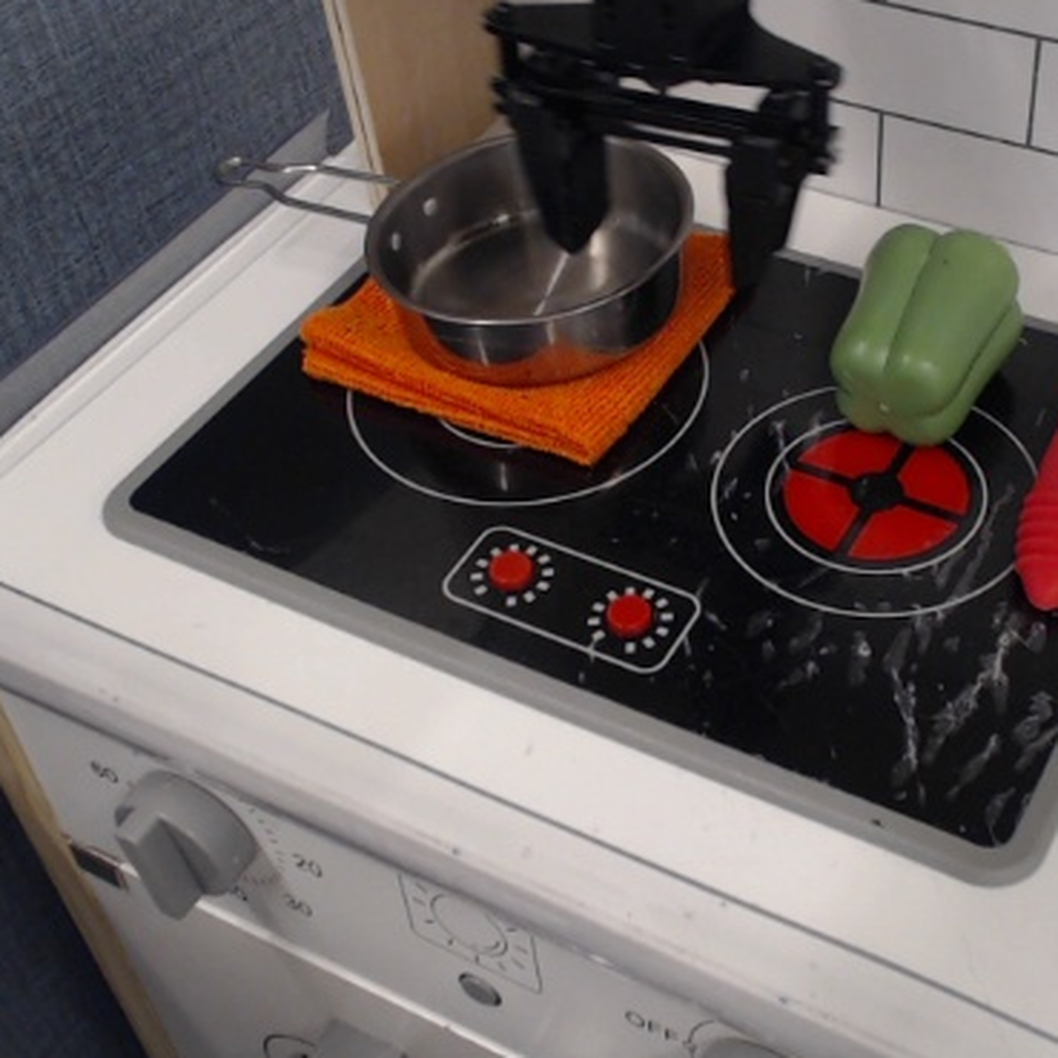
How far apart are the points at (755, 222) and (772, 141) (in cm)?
2.6
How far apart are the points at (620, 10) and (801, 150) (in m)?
0.06
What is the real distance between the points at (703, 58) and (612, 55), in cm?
2.4
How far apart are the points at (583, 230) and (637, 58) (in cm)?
6.9
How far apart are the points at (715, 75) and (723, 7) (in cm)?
2.4
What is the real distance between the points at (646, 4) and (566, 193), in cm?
6.8
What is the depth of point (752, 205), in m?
0.47
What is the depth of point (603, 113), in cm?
48.1
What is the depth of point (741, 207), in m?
0.47
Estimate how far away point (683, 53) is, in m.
0.45
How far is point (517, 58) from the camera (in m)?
0.48
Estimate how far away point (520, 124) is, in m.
0.48
